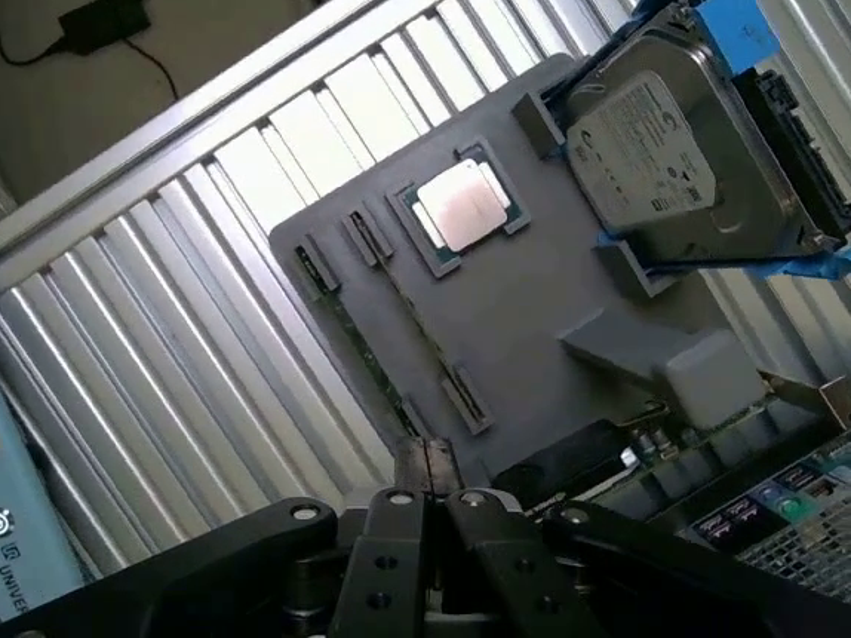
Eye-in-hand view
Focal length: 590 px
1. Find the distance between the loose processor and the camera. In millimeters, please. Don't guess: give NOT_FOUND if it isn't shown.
326
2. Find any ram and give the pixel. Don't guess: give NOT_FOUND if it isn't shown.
(374,356)
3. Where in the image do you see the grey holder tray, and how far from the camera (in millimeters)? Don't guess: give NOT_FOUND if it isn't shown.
(540,312), 341 mm
